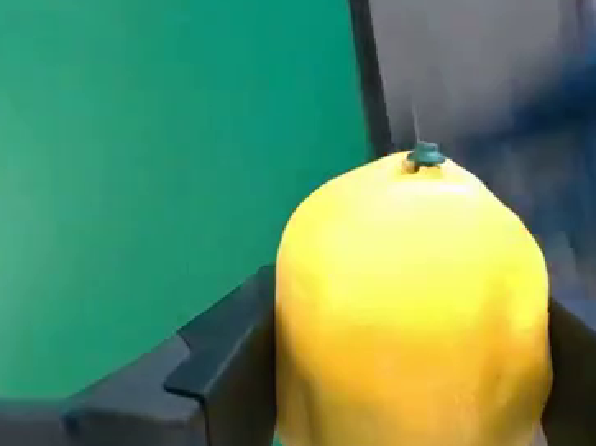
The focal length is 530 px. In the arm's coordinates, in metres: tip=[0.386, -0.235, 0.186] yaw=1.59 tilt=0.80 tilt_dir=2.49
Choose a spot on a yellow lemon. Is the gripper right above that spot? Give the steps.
Yellow lemon: at (412, 318)
Going straight down, the gripper lands at: (177, 323)
Error right in the image ≈ -0.018 m (measured in the arm's xy plane; from this camera angle, the point appears right of the landing spot)
Error up in the image ≈ -0.006 m
Image right, in the arm's axes = (cos(yaw), sin(yaw)) = (cos(1.59), sin(1.59)) = (-0.019, 1.000)
Image up, in the arm's axes = (-sin(yaw), cos(yaw)) = (-1.000, -0.019)
Move = error right * image right + error up * image up = -0.018 * (-0.019, 1.000) + (-0.006) * (-1.000, -0.019) = (0.006, -0.018) m
Goal = tip + move = (0.386, -0.235) + (0.006, -0.018) = (0.392, -0.253) m
Length of the move = sqrt(0.006^2 + (-0.018)^2) = 0.019 m
Lined up (within 0.02 m)? 0.019 < 0.02, so yes
